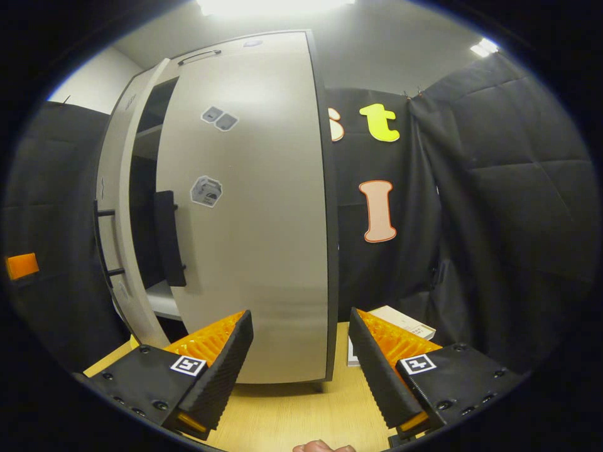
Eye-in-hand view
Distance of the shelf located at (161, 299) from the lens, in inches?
14.6 inches.

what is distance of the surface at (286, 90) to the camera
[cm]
23.7 centimetres.

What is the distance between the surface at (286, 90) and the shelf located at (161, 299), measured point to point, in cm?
55.7 centimetres.

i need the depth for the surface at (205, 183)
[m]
0.241 metres.

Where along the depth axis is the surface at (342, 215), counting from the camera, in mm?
785 millimetres.

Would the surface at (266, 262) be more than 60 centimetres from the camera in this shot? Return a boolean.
False

